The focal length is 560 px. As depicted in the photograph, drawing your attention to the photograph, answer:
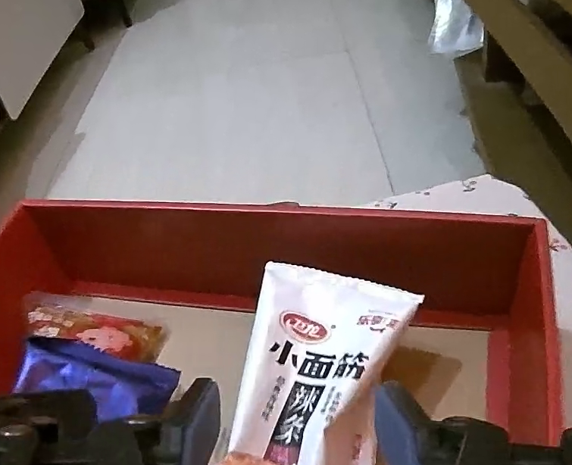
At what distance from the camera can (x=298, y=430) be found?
206 mm

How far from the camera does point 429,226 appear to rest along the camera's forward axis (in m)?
0.242

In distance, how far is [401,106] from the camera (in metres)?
0.958

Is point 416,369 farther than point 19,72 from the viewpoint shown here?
No

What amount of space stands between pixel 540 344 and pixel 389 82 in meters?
0.902

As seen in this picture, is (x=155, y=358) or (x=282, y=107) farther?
(x=282, y=107)

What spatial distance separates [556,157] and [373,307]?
46.8 centimetres

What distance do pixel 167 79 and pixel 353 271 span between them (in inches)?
40.90

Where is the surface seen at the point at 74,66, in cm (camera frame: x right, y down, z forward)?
(-56.1, -44.8, 138.6)

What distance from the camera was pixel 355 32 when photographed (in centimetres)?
122.6

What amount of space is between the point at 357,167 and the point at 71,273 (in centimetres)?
58.7

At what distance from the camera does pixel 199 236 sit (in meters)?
0.282

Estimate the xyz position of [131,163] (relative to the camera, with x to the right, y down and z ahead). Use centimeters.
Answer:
(-27.3, -12.3, 96.9)

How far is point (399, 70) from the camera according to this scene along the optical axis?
1.059 metres

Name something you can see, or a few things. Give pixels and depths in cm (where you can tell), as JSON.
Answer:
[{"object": "white packet", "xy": [306, 381], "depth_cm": 22.3}, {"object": "low table", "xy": [19, 24], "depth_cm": 101.3}, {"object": "purple packet", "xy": [85, 381]}]

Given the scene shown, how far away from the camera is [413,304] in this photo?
236mm

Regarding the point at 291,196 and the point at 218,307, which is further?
the point at 291,196

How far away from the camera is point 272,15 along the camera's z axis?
1388mm
